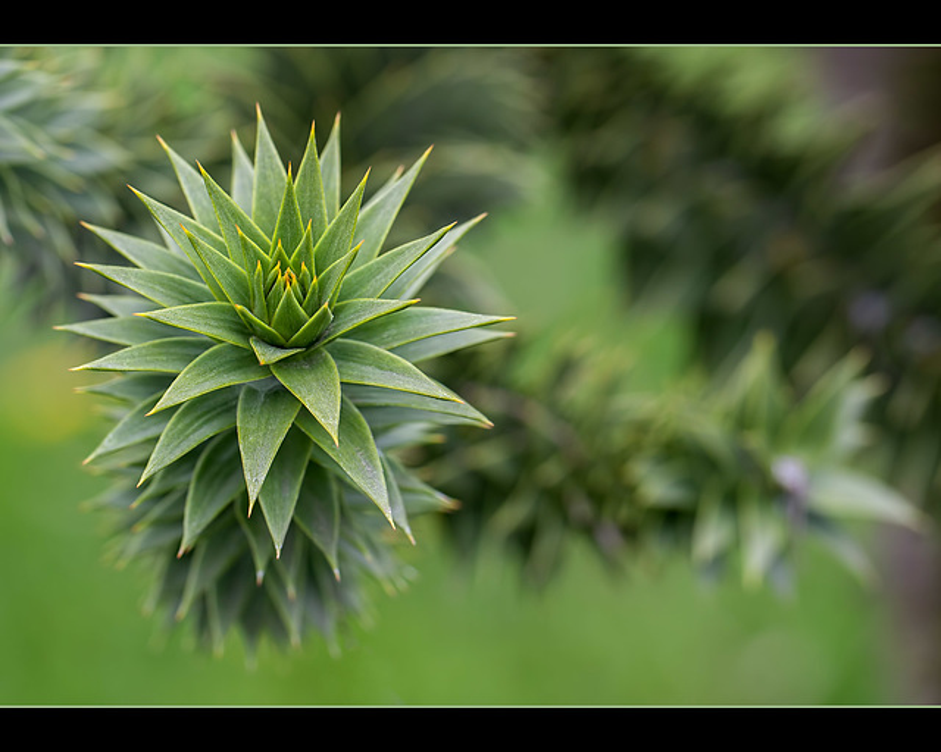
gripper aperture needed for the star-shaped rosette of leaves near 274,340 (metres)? Around 0.089m, I'd say.
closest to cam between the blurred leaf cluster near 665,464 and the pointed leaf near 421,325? Should be the pointed leaf.
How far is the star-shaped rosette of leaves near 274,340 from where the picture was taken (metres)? The depth is 0.265m.
